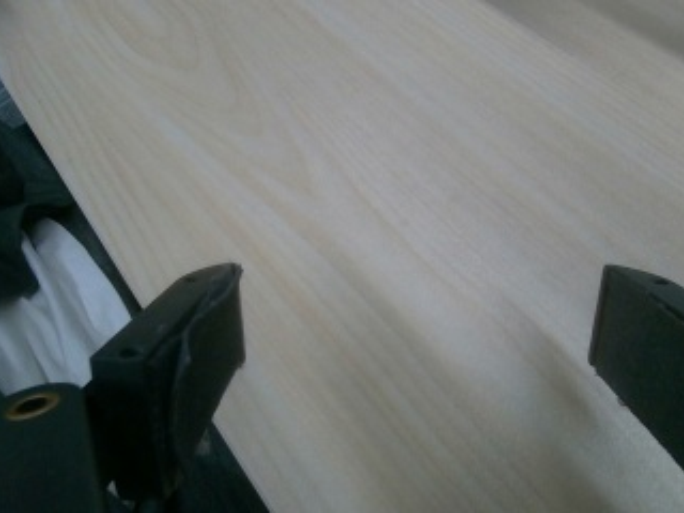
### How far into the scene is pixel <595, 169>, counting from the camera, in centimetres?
Pixel <595, 169> sits 13.3 centimetres from the camera.

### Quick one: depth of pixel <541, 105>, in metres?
From the viewpoint of this photo, pixel <541, 105> is 0.145 metres away.

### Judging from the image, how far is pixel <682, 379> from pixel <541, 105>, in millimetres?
distance from pixel <682, 379> to pixel <541, 105> is roughly 102 millimetres

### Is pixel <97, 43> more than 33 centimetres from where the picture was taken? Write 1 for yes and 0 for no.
0

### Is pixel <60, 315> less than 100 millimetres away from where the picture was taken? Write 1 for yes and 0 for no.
0

